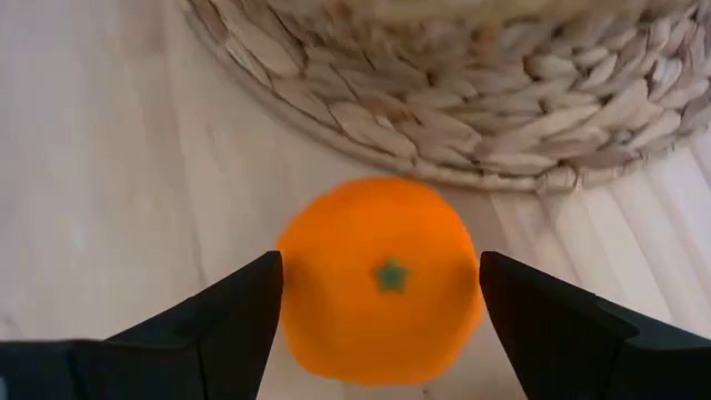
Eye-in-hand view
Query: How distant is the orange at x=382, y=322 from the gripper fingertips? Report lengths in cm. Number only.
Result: 1.8
